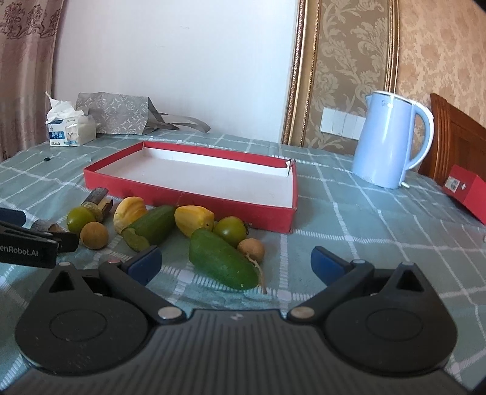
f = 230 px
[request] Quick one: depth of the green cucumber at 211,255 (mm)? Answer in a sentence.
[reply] The distance between the lens and the green cucumber at 211,255 is 182 mm.
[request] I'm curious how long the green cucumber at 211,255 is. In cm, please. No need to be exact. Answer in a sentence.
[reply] The overall length of the green cucumber at 211,255 works out to 7 cm.
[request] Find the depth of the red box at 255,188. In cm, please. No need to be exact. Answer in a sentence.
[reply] From the lens, the red box at 255,188 is about 37 cm away.
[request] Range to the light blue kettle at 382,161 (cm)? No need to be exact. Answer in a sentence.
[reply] From where the picture was taken, the light blue kettle at 382,161 is about 46 cm away.
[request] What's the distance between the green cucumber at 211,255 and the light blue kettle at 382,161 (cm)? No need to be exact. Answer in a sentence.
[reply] Measured point to point, the green cucumber at 211,255 and the light blue kettle at 382,161 are 49 cm apart.
